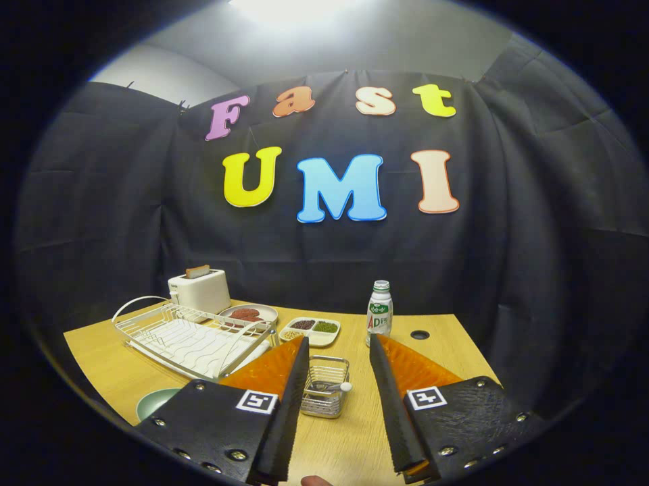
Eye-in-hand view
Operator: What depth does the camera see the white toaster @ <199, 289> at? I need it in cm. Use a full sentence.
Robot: The camera is separated from the white toaster @ <199, 289> by 63.2 cm.
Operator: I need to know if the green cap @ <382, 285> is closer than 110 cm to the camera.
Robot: Yep
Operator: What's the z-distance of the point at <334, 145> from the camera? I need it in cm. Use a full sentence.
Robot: The estimated depth of the point at <334, 145> from the camera is 82.8 cm.
